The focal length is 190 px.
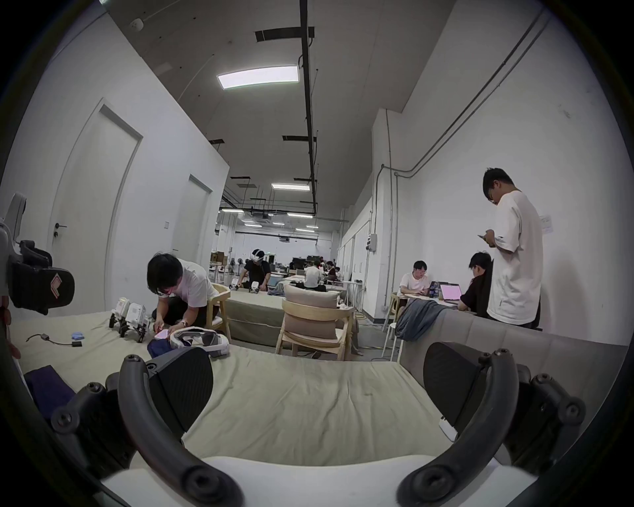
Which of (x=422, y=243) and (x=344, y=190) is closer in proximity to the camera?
(x=422, y=243)

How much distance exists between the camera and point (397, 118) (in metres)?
3.84

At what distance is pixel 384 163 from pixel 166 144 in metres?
4.16

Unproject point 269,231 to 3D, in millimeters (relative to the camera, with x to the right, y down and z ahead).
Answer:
(-2071, -983, 7946)

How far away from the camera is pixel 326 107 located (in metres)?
4.10

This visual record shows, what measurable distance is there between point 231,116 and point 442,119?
561.1cm

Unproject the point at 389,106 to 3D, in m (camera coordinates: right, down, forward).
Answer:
(1.903, -3.912, 3.715)

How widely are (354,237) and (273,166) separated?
470.5 centimetres

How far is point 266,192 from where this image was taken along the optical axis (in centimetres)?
865.9

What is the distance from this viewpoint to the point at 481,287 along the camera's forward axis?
39.16 inches

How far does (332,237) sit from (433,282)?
598.5 centimetres

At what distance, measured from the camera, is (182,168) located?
2.27 metres

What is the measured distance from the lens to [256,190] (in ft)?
28.58

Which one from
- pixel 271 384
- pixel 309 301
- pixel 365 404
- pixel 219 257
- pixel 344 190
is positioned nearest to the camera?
pixel 365 404

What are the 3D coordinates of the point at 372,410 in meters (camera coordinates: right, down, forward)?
(0.199, 0.558, 0.502)

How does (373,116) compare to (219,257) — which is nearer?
(373,116)

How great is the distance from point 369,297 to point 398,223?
172.8cm

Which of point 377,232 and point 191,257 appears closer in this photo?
point 191,257

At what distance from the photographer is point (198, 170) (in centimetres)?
271.3

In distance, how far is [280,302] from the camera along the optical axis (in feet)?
7.75

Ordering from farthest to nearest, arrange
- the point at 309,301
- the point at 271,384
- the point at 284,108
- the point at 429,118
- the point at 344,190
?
1. the point at 344,190
2. the point at 284,108
3. the point at 429,118
4. the point at 309,301
5. the point at 271,384

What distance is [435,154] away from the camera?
8.472ft

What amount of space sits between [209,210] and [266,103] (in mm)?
3437
